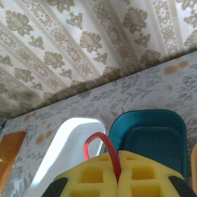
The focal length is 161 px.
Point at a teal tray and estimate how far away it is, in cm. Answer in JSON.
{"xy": [155, 135], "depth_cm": 37.5}
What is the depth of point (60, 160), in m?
0.449
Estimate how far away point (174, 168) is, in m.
0.319
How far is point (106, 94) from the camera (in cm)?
54.6
